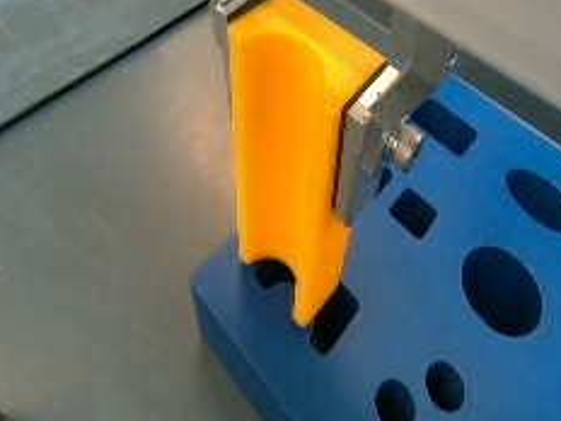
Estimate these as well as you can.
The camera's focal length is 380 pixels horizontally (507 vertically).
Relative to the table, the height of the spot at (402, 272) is 48 millimetres.
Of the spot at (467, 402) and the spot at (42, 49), the spot at (42, 49) is lower.
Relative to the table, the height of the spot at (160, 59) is 0 millimetres.
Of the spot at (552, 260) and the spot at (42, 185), the spot at (552, 260) is higher.
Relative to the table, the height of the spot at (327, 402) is 49 millimetres.
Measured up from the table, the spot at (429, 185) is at 48 millimetres.
